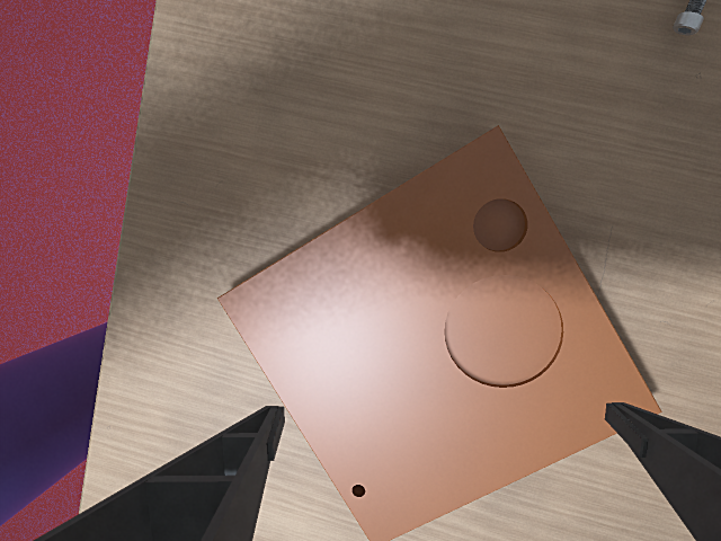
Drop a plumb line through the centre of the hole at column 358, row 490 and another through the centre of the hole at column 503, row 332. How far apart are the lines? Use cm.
10.0 centimeters.
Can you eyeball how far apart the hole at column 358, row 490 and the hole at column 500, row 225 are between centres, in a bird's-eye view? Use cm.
13.7 centimeters.
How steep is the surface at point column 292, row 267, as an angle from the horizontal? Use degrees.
0°.
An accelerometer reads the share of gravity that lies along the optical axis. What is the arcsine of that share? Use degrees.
79°.
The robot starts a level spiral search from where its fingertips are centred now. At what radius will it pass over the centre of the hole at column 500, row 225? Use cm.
4.9 centimeters.
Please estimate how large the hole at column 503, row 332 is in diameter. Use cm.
5.0 centimeters.
